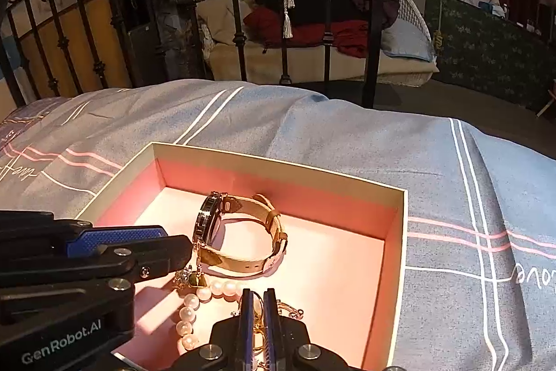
Prompt: Using the wrist camera's axes, express the position of the box located at (341, 266) relative to the watch located at (219, 204) as left/right, up/down and forward/back distances.
Response: 3.2 inches to the right, then 1.6 inches down, then 0.0 inches back.

Prompt: Does the watch located at (219, 204) have a width smaller than 5.8 inches?
Response: Yep.

